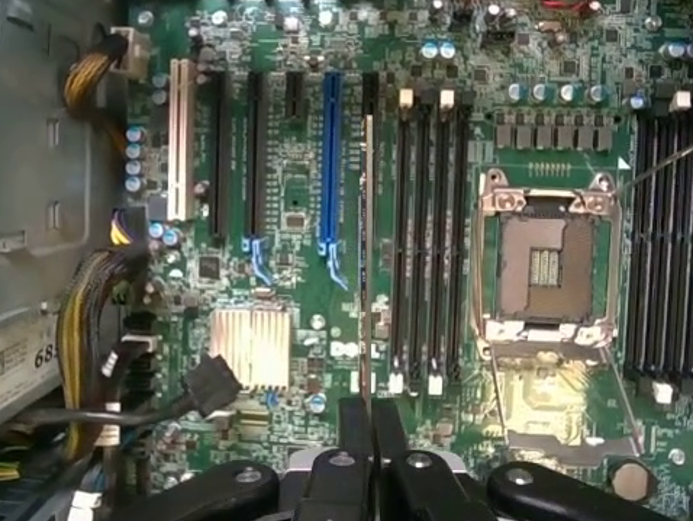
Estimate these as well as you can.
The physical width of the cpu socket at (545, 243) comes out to 3 in.
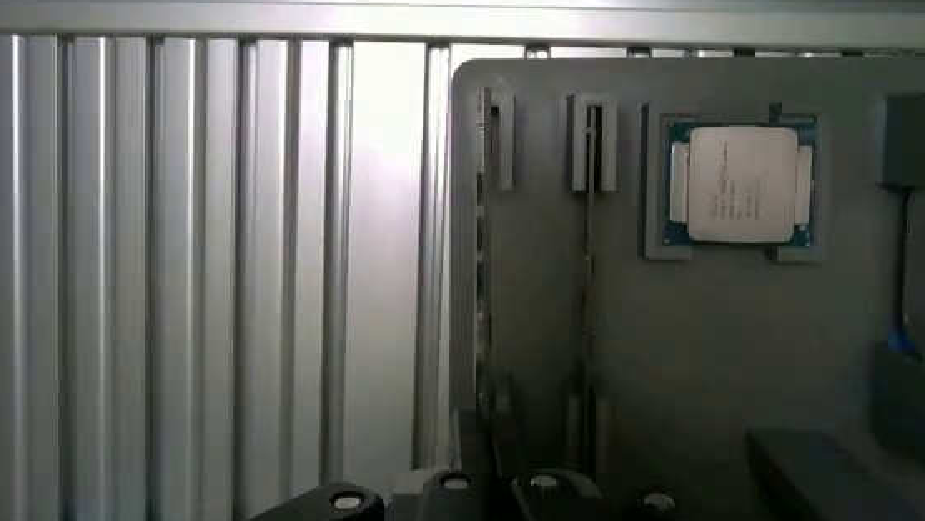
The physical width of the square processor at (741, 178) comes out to 2 in.
